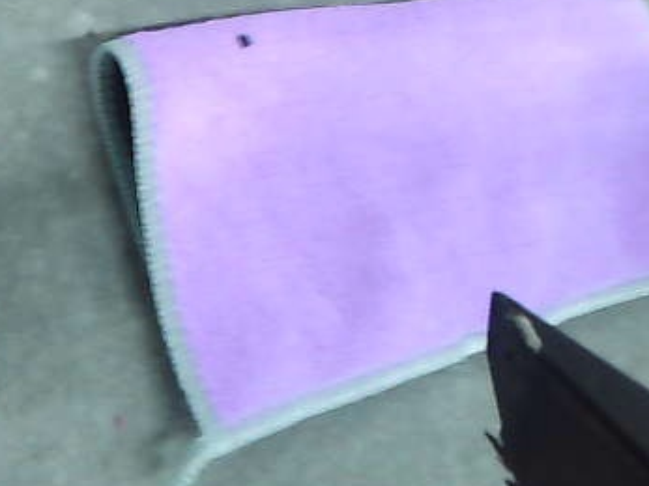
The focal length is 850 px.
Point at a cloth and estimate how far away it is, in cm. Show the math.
Location: (339, 172)
Edge pixels: (331, 9), (460, 355)
Apparent size = sqrt((460 - 331)^2 + (355 - 9)^2) = 369 px
Actual size ≈ 12.4 cm
Distance from the camera = focal length * actual size / apparent size = 850 * 12.4 / 369 = 28.6 cm
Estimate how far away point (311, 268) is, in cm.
26.4
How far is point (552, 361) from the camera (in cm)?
10.6
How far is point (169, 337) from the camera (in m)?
0.236
